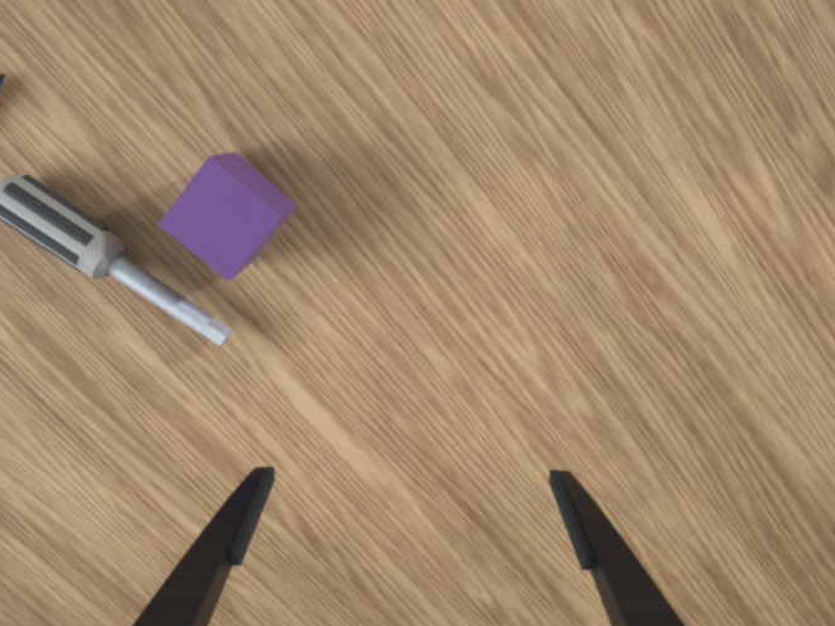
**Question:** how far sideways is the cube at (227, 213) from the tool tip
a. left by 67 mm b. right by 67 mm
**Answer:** a

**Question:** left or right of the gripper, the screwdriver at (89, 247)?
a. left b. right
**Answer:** a

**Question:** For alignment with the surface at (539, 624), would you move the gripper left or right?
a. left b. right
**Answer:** b

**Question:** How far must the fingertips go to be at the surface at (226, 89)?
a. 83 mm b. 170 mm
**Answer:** b

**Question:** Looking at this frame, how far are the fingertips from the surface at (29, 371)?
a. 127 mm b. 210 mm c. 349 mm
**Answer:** b

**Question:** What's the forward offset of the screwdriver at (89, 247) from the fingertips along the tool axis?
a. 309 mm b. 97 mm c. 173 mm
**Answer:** b

